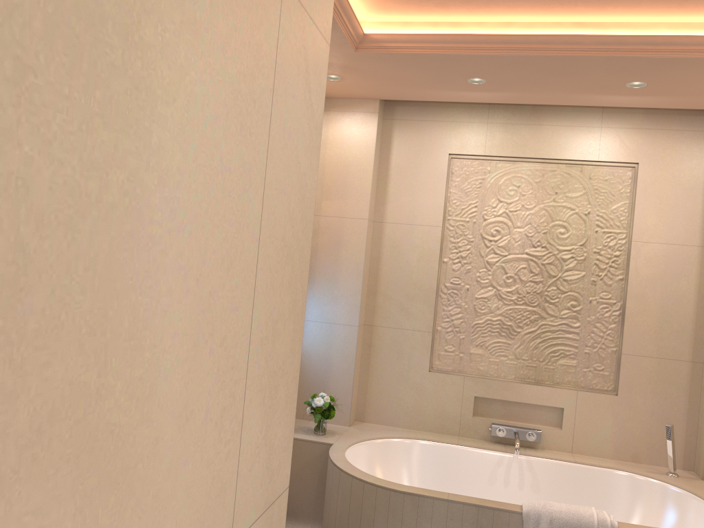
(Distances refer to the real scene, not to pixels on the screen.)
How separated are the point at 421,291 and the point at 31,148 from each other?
3.43 meters

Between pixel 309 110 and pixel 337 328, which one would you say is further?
pixel 337 328

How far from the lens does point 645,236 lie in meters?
3.44

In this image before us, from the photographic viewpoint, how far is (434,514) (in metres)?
2.61

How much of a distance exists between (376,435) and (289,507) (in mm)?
615

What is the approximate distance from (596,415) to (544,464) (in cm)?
42

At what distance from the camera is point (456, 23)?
2791mm

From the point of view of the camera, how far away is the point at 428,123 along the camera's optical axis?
3720 millimetres

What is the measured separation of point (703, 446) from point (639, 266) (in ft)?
3.32

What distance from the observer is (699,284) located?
3.37m

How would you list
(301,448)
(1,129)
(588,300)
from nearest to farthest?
(1,129) → (301,448) → (588,300)

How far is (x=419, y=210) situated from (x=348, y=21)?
1373 mm

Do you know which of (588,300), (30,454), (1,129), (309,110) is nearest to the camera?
(1,129)

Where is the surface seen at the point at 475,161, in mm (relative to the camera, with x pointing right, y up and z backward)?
(744, 620, -3678)

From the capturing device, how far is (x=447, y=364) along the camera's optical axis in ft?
12.1

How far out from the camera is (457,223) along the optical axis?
3.69 m

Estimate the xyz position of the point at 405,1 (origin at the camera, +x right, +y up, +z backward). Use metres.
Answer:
(0.23, 1.13, -2.63)

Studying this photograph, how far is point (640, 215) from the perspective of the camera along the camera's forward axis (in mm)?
3444

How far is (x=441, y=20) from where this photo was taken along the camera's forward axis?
2.79m

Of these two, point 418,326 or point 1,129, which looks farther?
point 418,326

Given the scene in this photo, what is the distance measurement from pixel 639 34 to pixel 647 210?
1.15m

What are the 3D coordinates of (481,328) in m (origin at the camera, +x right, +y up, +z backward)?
(0.78, -0.38, -3.65)
